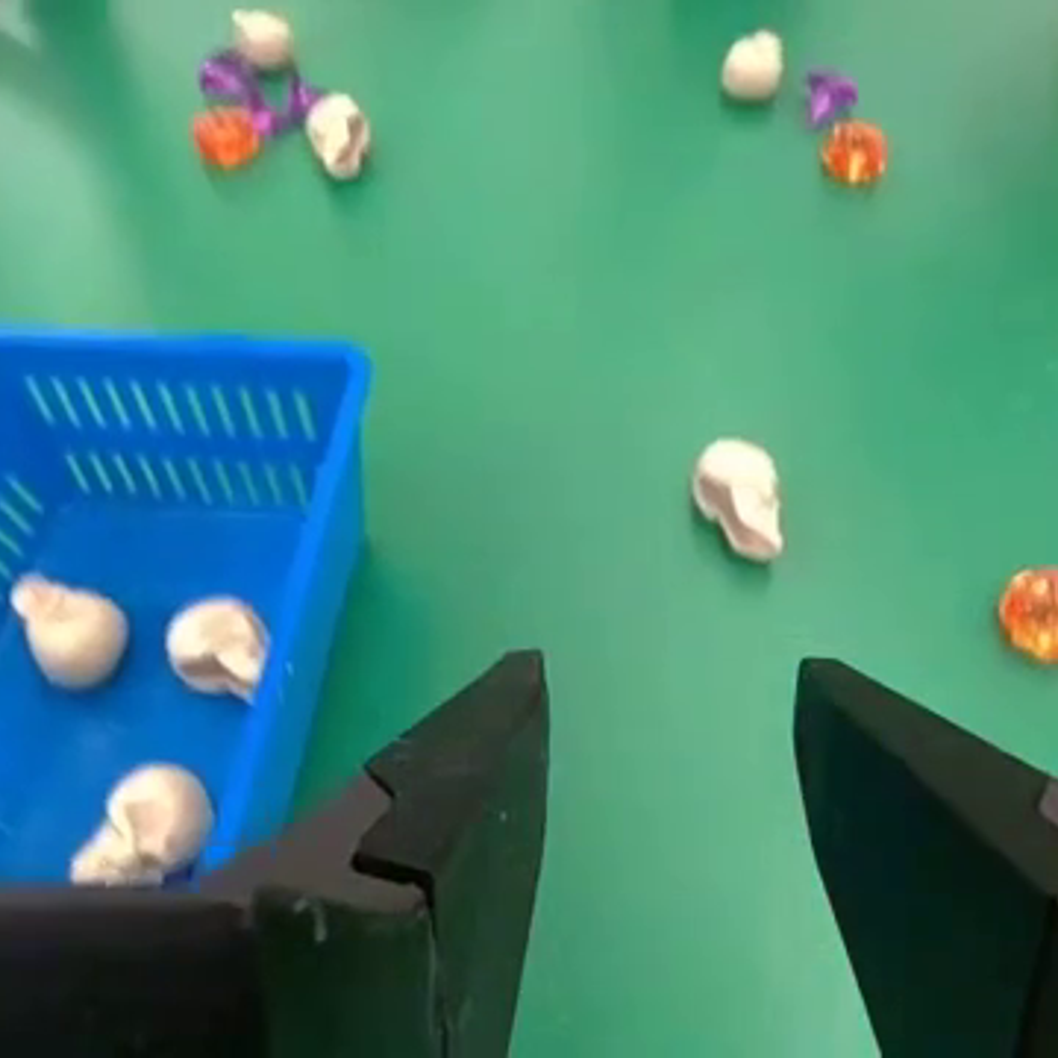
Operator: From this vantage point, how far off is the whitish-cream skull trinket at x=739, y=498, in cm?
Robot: 25.0 centimetres.
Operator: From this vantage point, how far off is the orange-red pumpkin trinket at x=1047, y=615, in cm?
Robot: 24.5 centimetres.
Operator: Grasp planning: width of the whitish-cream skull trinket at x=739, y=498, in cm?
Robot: 2.3 centimetres.
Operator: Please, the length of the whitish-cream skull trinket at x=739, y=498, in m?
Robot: 0.033 metres.
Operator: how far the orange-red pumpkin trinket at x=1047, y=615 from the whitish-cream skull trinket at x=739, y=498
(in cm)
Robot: 8.5 centimetres.
